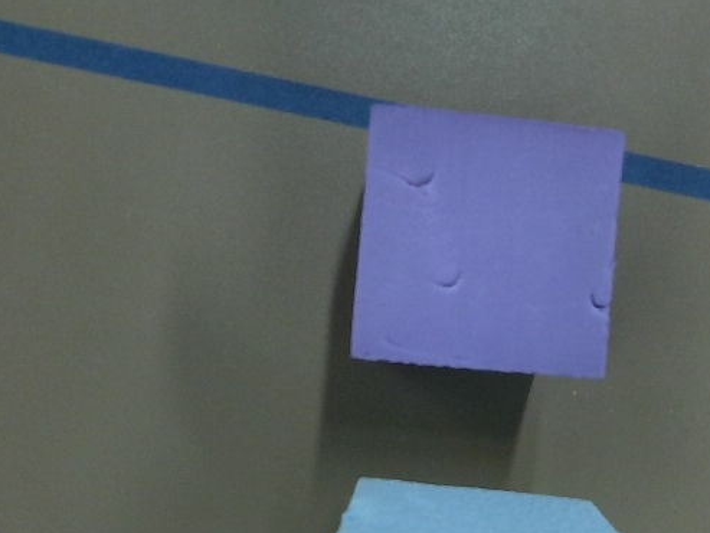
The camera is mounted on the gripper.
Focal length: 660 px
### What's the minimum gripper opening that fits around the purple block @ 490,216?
6.0 centimetres

